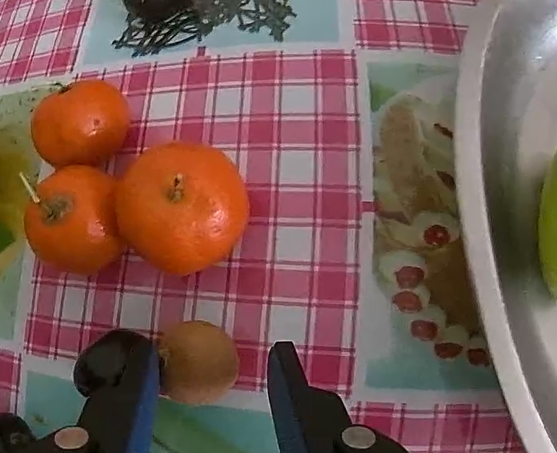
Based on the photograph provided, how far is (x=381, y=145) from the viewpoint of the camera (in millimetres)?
147

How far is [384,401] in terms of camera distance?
0.126 meters

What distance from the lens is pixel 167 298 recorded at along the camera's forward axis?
14.3 centimetres

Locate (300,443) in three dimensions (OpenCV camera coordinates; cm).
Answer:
(0.6, 4.2, 7.9)

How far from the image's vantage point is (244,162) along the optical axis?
0.152 m

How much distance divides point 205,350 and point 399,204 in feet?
0.249

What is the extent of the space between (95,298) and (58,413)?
4.6cm

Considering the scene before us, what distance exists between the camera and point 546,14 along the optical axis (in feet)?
0.447

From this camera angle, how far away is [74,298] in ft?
0.482

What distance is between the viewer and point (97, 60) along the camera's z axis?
0.569 ft

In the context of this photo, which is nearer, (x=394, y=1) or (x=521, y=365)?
(x=521, y=365)

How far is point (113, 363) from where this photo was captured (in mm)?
121

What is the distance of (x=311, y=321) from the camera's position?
0.136 m

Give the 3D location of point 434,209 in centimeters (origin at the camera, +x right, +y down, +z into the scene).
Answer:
(5.1, -0.6, 13.9)

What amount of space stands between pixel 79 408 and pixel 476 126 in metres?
0.156

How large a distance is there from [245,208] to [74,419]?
96 mm

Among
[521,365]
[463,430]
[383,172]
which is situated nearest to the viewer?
[521,365]

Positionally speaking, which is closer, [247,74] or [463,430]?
[463,430]

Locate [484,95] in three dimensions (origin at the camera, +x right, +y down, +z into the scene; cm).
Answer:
(6.1, -3.8, 11.6)

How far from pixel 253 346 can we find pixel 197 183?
5.4 centimetres

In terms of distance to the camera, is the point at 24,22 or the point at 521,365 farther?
the point at 24,22

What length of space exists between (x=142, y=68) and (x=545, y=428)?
0.186 metres

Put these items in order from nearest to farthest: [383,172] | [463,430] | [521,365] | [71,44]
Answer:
[521,365] → [463,430] → [383,172] → [71,44]
